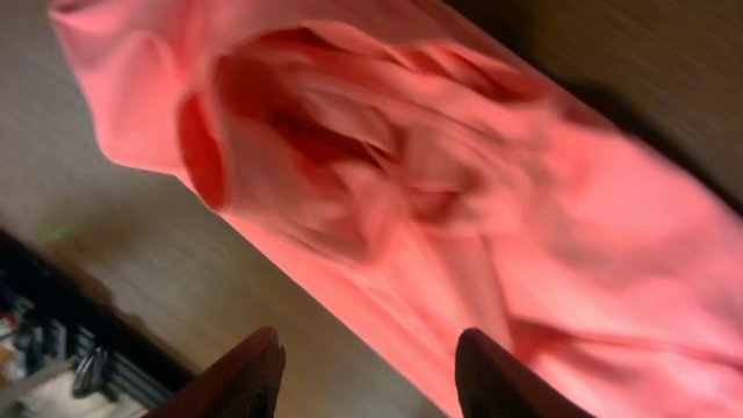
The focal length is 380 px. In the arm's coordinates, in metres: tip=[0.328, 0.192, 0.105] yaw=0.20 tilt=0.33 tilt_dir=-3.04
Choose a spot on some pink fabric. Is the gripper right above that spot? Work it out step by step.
Pink fabric: pixel (453, 202)
Spot straight below the gripper: (434, 208)
Offset right in the image ~ 0.008 m
Offset up in the image ~ 0.004 m
Image right, in the arm's axes = (cos(yaw), sin(yaw)) = (cos(0.20), sin(0.20)) = (0.980, 0.199)
Image up, in the arm's axes = (-sin(yaw), cos(yaw)) = (-0.199, 0.980)
Move = offset right * image right + offset up * image up = 0.008 * (0.980, 0.199) + 0.004 * (-0.199, 0.980) = (0.007, 0.006) m
Target = tip + move = (0.328, 0.192) + (0.007, 0.006) = (0.335, 0.198) m
Length of the move = sqrt(0.007**2 + 0.006**2) = 0.009 m
Lined up (within 0.02 m)? 0.009 < 0.02, so yes
